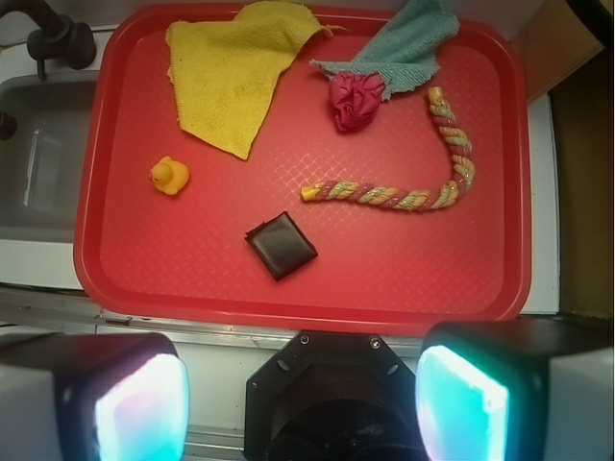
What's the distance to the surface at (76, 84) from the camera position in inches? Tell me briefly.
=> Estimated at 12.5 inches.
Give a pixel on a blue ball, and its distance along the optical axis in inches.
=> The camera can't see the blue ball from here.
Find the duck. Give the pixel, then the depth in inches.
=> (169, 176), 10.9 inches
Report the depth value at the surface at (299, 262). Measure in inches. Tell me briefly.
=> That's 10.7 inches.
